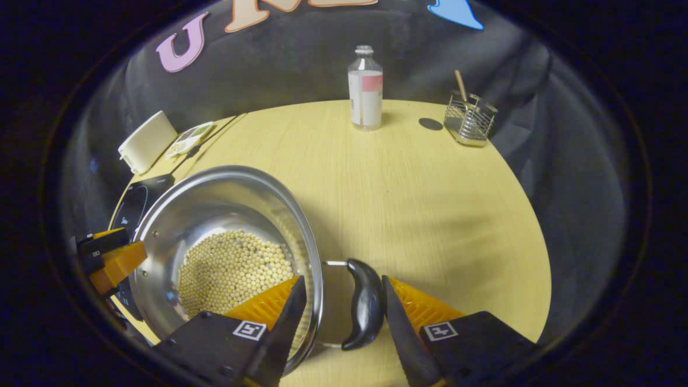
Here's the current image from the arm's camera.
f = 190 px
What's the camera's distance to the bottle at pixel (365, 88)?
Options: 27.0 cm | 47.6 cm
27.0 cm
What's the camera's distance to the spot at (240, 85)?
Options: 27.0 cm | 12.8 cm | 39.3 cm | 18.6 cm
39.3 cm
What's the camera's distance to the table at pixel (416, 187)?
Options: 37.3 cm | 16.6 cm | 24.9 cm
24.9 cm
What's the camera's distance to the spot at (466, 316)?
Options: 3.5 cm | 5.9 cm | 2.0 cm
5.9 cm
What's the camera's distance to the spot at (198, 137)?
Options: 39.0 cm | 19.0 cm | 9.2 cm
39.0 cm
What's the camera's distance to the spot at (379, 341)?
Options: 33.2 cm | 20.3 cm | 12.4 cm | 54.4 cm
12.4 cm
